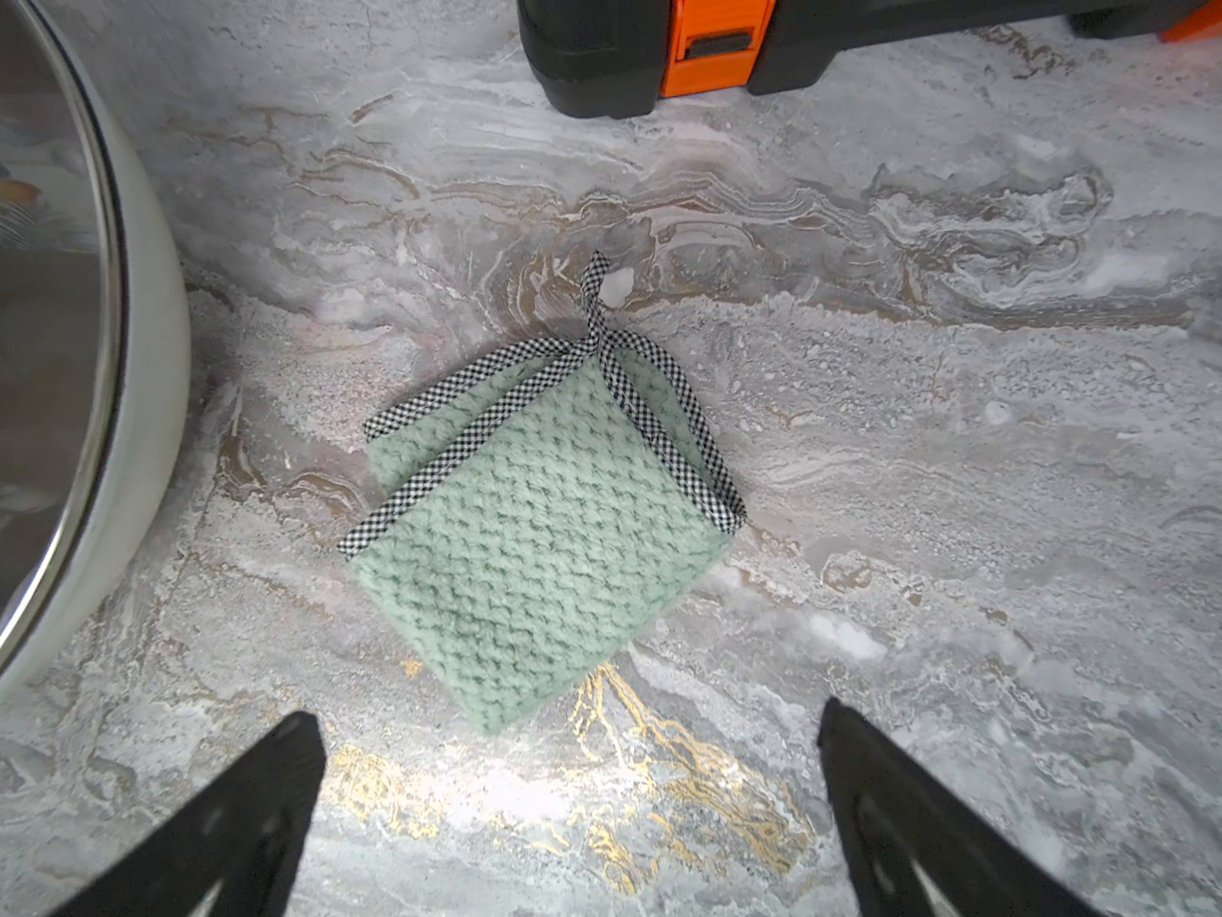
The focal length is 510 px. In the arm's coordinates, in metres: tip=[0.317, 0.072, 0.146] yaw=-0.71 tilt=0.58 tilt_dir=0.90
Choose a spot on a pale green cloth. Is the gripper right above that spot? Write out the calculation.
Pale green cloth: at (541, 547)
Spot straight below the gripper: (588, 615)
Offset right in the picture ≈ -0.020 m
Offset up in the picture ≈ 0.026 m
Picture right, in the arm's axes = (cos(yaw), sin(yaw)) = (cos(-0.71), sin(-0.71)) = (0.758, -0.652)
Picture up, in the arm's axes = (-sin(yaw), cos(yaw)) = (0.652, 0.758)
Move = offset right × picture right + offset up × picture up = -0.020 × (0.758, -0.652) + 0.026 × (0.652, 0.758) = (0.002, 0.033) m
New position = tip + move = (0.317, 0.072) + (0.002, 0.033) = (0.319, 0.105) m
Length of the move = √(0.002² + 0.033²) = 0.033 m
Lined up (within 0.02 m)? 0.033 ≥ 0.02, so no
